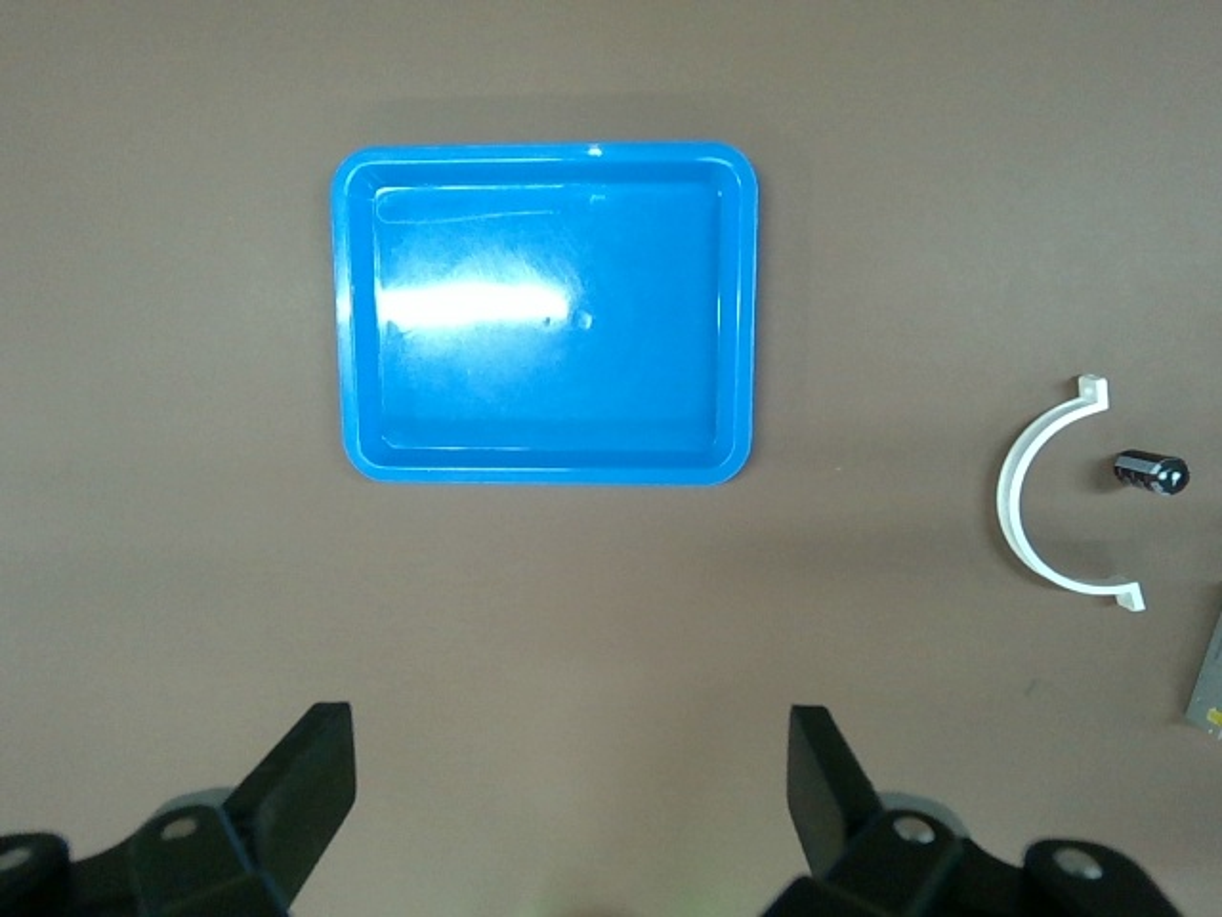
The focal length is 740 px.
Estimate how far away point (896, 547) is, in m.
0.629
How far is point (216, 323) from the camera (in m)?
0.627
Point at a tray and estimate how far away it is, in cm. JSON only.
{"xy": [545, 304], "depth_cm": 61.2}
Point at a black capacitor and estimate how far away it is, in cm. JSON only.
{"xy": [1142, 469], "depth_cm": 57.4}
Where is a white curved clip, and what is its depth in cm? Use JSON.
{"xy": [1093, 386], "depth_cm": 58.2}
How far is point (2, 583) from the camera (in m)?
0.672
